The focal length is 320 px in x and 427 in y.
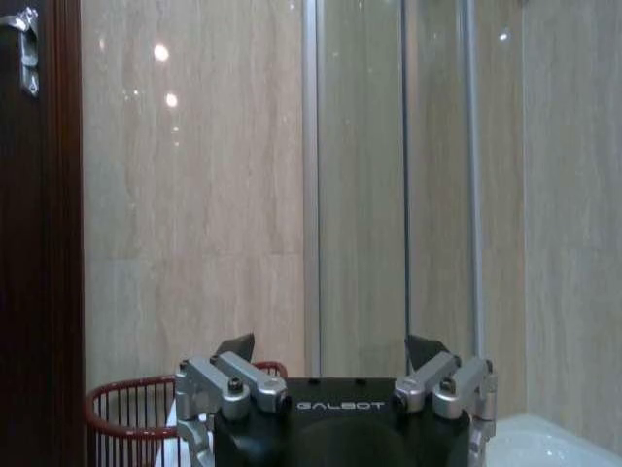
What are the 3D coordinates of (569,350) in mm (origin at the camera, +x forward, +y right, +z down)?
(1015, 804, 267)

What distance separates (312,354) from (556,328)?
83.8 cm

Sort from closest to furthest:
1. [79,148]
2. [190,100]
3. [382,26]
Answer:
1. [79,148]
2. [190,100]
3. [382,26]

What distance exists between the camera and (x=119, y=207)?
2.295 feet

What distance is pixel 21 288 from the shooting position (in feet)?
2.350

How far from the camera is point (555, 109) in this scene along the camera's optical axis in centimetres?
105.7

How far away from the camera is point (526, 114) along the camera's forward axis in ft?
3.742

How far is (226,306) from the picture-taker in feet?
2.553

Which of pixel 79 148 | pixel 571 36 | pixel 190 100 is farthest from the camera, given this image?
pixel 571 36

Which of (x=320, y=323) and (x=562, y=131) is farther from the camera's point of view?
(x=562, y=131)

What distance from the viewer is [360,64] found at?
877 millimetres

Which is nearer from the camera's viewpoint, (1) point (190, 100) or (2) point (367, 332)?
(1) point (190, 100)

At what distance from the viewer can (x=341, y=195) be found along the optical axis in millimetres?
891

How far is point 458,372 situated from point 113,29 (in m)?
0.849

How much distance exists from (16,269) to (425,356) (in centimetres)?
91.7

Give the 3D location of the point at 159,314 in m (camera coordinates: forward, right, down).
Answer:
(0.726, -0.361, 0.130)

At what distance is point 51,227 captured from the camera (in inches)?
25.21

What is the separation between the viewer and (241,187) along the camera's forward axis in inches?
31.38

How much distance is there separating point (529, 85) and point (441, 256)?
58.6 cm

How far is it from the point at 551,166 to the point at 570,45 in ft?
0.948

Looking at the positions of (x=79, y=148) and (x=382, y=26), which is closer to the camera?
(x=79, y=148)

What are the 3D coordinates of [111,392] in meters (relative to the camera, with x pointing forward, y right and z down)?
(0.674, -0.441, 0.246)

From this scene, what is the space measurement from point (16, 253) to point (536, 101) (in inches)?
61.15
